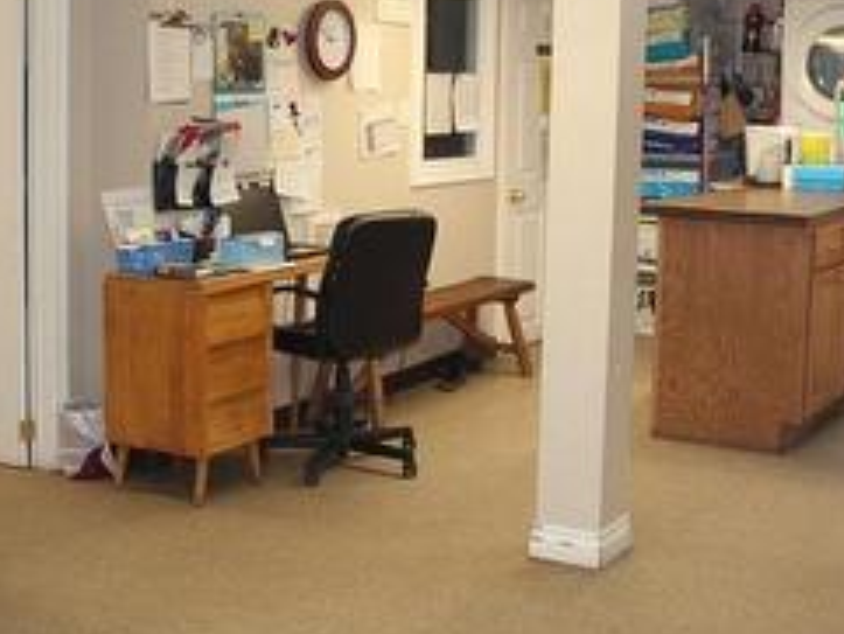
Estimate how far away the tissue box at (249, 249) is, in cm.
532.4
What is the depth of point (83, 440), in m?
5.23
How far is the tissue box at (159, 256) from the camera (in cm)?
509.0
